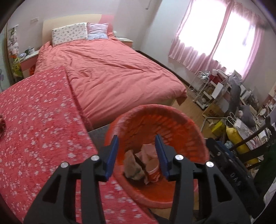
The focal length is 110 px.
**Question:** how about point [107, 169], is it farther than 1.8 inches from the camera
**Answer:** Yes.

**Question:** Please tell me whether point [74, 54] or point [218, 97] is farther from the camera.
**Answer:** Point [218, 97].

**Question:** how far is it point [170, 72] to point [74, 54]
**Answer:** 46.5 inches.

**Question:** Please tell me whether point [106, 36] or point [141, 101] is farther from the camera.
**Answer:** Point [106, 36].

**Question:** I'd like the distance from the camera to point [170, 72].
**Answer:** 44.2 inches.

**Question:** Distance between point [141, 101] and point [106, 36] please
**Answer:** 70.8 inches.

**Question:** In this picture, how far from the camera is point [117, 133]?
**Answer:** 8.6 inches.

